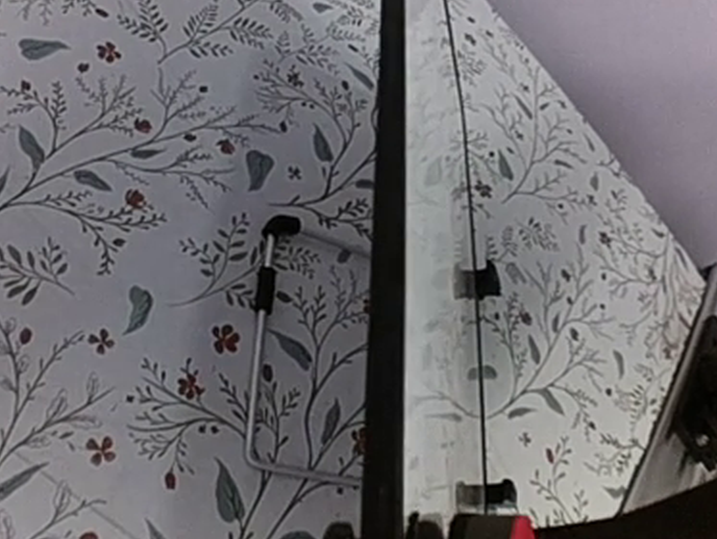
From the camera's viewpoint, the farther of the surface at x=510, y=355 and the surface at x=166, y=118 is the surface at x=510, y=355.
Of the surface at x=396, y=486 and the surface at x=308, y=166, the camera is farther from the surface at x=308, y=166.
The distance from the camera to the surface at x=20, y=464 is 25.8 cm.
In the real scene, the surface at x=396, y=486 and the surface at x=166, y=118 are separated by 34.5 cm, point to point.
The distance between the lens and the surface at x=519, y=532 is 15.5 cm.
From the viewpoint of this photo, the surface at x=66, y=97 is 35.4 cm away.
